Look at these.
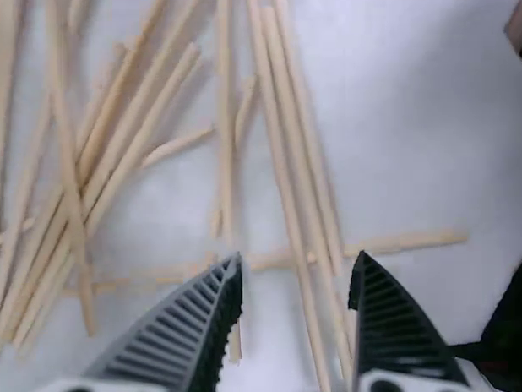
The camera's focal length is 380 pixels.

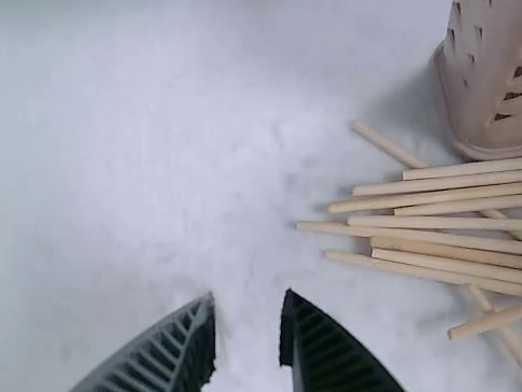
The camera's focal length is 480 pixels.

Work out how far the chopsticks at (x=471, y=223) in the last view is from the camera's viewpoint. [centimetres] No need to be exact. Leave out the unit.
22
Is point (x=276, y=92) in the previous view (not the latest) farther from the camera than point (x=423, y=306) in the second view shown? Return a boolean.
False
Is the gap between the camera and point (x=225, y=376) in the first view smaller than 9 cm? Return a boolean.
False
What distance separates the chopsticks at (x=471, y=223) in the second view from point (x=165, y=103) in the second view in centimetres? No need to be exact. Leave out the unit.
17
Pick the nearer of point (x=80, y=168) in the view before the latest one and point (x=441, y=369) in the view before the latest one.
point (x=441, y=369) in the view before the latest one
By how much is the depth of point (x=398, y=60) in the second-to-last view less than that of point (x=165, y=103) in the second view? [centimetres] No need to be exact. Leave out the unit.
13
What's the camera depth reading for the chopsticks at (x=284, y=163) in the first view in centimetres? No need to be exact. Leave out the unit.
17
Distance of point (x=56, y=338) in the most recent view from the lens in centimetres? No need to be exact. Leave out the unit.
25
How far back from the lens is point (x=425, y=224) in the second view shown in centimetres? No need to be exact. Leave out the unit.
23
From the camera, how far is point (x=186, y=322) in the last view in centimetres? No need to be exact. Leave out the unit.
12
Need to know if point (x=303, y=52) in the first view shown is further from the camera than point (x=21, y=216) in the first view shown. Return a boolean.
False
